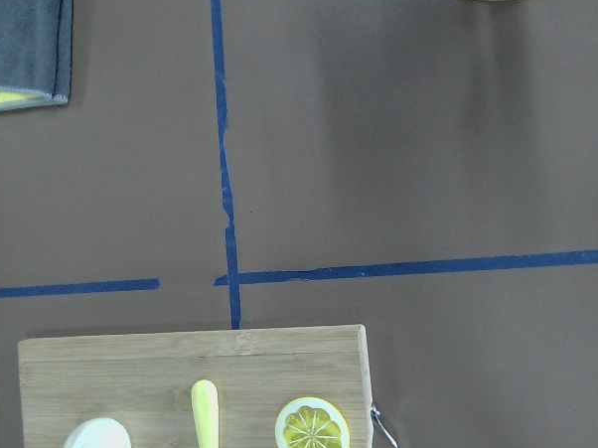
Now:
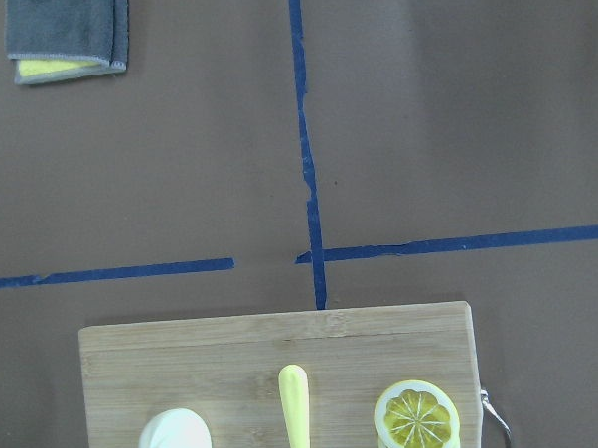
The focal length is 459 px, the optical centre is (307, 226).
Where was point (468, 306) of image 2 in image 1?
[363, 329]
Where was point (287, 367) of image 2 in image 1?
[199, 382]
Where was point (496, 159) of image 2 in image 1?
[391, 194]
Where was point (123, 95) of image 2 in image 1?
[65, 125]
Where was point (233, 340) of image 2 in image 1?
[154, 355]
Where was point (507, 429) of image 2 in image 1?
[395, 445]
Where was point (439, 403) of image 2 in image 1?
[332, 419]
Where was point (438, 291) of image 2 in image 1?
[339, 315]
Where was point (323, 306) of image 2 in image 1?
[237, 325]
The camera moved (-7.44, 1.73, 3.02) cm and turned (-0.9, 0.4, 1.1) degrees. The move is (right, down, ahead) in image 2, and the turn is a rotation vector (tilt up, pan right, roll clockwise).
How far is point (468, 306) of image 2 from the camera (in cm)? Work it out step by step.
Same point in image 1: (363, 329)
Lens distortion: small
With the camera's turn undone = (363, 329) rotated by (0.9, -0.4, -1.1) degrees = (361, 320)
Disparity in x = 361 - 468 = -107 px
Pixels from centre = 361 - 307 = 54 px
Depth = (focal length * move right - pixels from centre * move ahead) / disparity = (459 * (-7.44) - 54 * 3.02) / (-107) = (-3414.96 - 163.08) / (-107) = -3578.04 / (-107) = 33.4 cm
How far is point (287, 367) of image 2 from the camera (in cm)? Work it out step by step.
Same point in image 1: (199, 382)
Lens distortion: small
With the camera's turn undone = (199, 382) rotated by (0.9, -0.4, -1.1) degrees = (199, 376)
Disparity in x = 199 - 287 = -88 px
Pixels from centre = 199 - 307 = -108 px
Depth = (focal length * move right - pixels from centre * move ahead) / disparity = (459 * (-7.44) - (-108) * 3.02) / (-88) = (-3414.96 - (-326.16)) / (-88) = -3088.8 / (-88) = 35.1 cm
